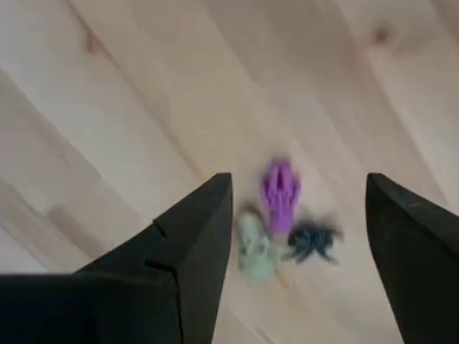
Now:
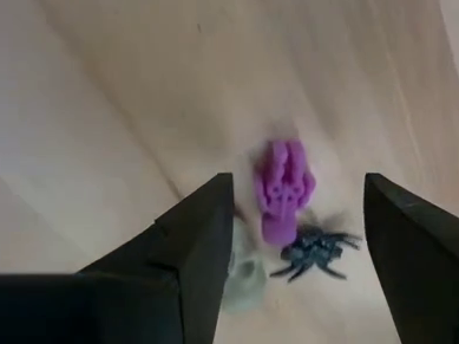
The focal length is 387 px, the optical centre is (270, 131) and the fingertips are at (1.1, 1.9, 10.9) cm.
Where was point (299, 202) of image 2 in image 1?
[291, 202]
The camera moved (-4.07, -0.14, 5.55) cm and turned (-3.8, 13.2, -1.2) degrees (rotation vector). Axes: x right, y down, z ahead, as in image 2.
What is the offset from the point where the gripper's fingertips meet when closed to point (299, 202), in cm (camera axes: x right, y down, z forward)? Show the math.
Same point in image 1: (291, 202)
Lens distortion: small
Without the rotation = (291, 202) rotated by (3.8, -13.2, 1.2) degrees = (200, 176)
Parallax in x = 200 - 299 = -99 px
Pixels from centre = 200 - 270 = -70 px
Depth = (focal length * move right - pixels from centre * move ahead) / parallax = (387 * (-4.07) - (-70) * 5.55) / (-99) = (-1575.09 - (-388.5)) / (-99) = -1186.59 / (-99) = 12.0 cm
Right of the camera = (x - centre x) * depth / focal length = (299 - 270) * 12.0 / 387 = 0.9 cm
Down from the camera = (y - centre y) * depth / focal length = (202 - 131) * 12.0 / 387 = 2.2 cm
Offset = (right, down, depth) - fingertips = (0.9, 2.2, 12.0) - (1.1, 1.9, 10.9) = (-0.2, 0.3, 1.1) cm
Between the fingers? maybe
